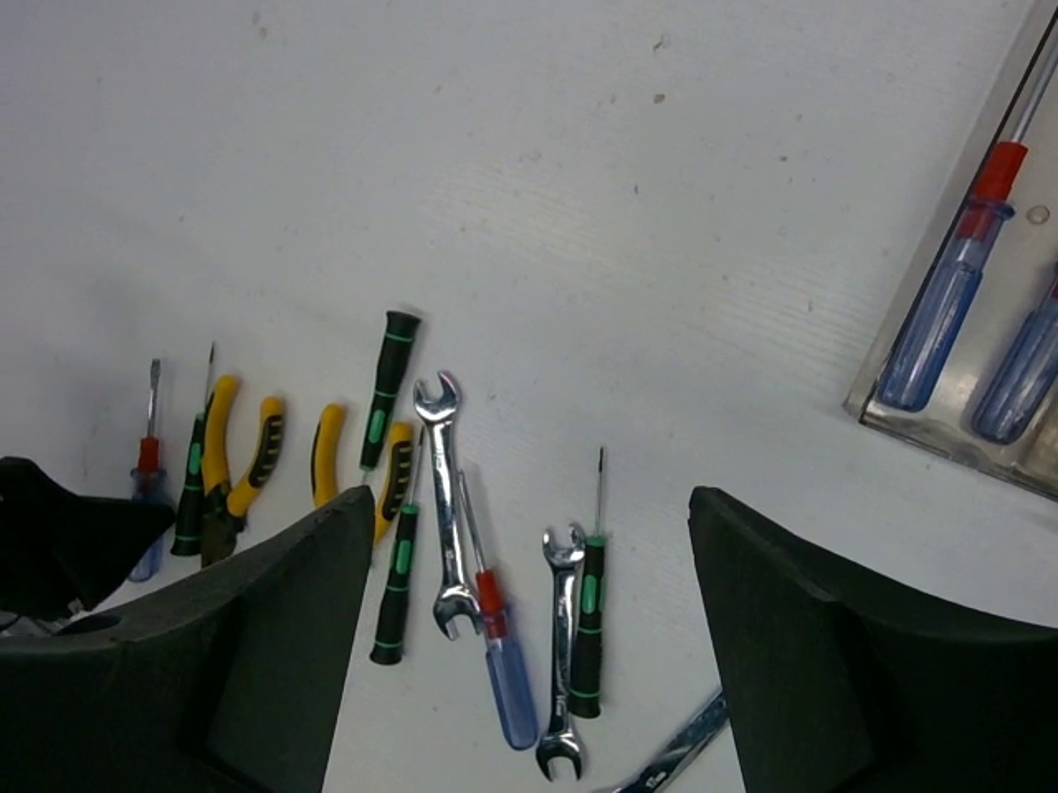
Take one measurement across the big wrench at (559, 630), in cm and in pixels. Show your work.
Actual size: about 12.3 cm
Endpoints: (558, 757), (561, 547)
Apparent size = sqrt((561 - 558)^2 + (757 - 547)^2) = 210 px
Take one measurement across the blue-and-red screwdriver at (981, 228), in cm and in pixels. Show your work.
Actual size: about 1.8 cm
Endpoints: (958, 218), (997, 236)
Apparent size = sqrt((997 - 958)^2 + (236 - 218)^2) = 43 px
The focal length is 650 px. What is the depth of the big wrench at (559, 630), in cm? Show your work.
Distance = focal length * actual size / apparent size = 650 * 12.3 / 210 = 38.1 cm
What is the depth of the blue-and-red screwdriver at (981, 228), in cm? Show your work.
Distance = focal length * actual size / apparent size = 650 * 1.8 / 43 = 27.2 cm
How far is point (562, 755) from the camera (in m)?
0.369
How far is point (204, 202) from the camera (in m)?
0.432
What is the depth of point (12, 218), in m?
0.492
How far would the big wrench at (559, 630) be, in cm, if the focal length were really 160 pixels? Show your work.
Distance = focal length * actual size / apparent size = 160 * 12.3 / 210 = 9.4 cm
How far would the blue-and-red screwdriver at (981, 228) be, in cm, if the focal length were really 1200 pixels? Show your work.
Distance = focal length * actual size / apparent size = 1200 * 1.8 / 43 = 50.2 cm
